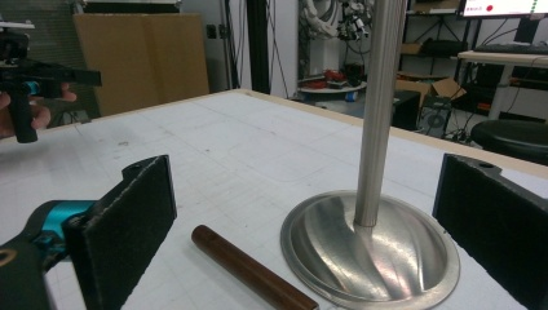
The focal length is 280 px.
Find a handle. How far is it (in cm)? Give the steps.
Pixel: (250, 271)
Opposite edges: (245, 284), (259, 264)
Size in the image = √((259 - 245)² + (284 - 264)²) = 24 px
Real size ≈ 1.7 cm
Depth = focal length · real size / size in the image = 280 · 1.7 / 24 = 19.8 cm
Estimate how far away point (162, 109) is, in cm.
66.9
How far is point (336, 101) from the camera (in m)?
3.01
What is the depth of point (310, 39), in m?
3.08
